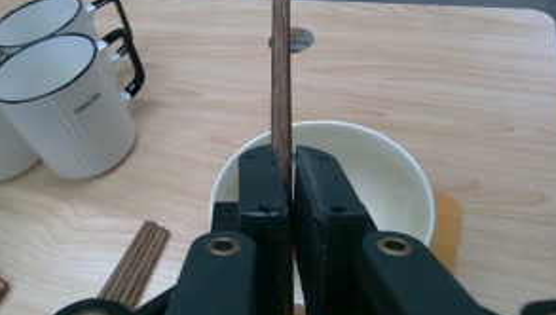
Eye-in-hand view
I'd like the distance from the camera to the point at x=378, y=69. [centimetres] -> Depth: 40.1 cm.
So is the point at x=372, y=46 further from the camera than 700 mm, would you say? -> No.
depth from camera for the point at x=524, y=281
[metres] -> I'd say 0.256 m.
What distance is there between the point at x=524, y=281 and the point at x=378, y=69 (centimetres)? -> I get 22.0 cm.
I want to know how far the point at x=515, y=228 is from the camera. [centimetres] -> It's about 27.9 cm away.
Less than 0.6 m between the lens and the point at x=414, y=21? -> Yes.
